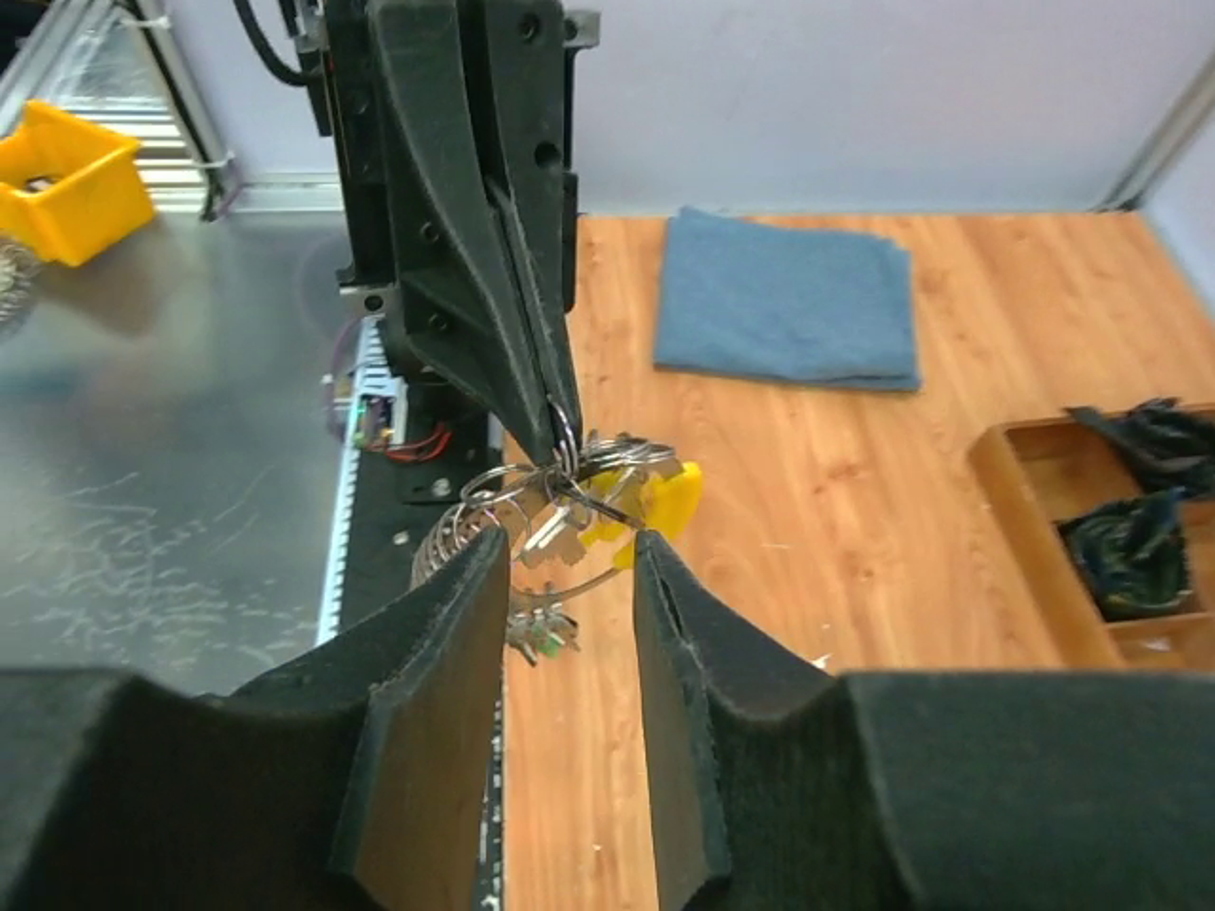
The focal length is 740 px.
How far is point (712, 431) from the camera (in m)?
0.64
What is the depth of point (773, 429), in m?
0.64
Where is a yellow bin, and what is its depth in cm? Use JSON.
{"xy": [73, 194], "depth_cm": 65.6}
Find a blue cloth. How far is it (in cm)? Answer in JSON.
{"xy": [762, 302], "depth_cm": 69.9}
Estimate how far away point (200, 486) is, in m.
0.58
